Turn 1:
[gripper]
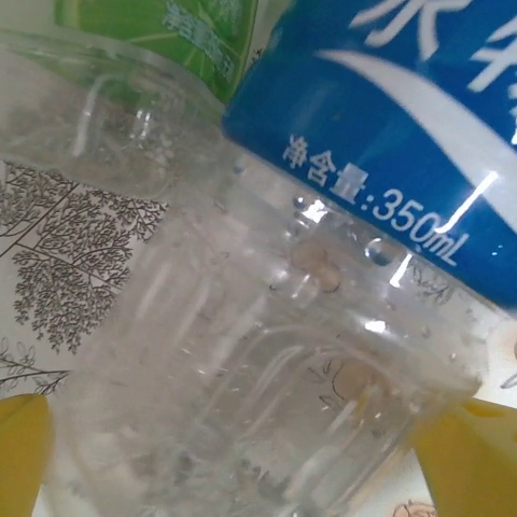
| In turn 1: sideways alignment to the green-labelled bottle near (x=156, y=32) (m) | left by 0.013 |
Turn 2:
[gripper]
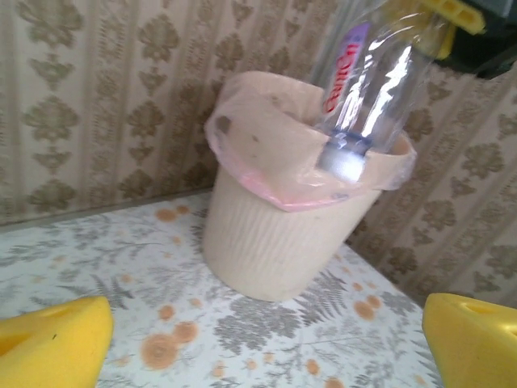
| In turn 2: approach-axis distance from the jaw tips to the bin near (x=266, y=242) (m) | 0.297 |
